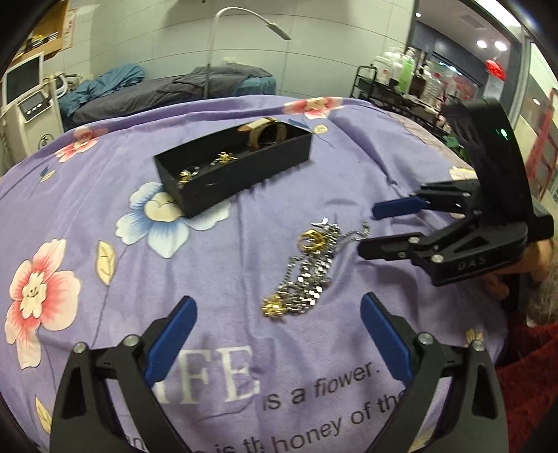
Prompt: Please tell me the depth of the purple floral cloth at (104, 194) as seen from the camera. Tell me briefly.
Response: About 221 mm from the camera.

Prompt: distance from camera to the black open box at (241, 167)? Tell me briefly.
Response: Depth: 217 mm.

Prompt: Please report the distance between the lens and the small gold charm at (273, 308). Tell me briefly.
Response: That's 145 mm.

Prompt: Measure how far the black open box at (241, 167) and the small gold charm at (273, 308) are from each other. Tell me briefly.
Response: Estimated: 149 mm.

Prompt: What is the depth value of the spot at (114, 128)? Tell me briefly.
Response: About 358 mm.

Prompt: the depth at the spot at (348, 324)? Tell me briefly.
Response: It's about 141 mm away.

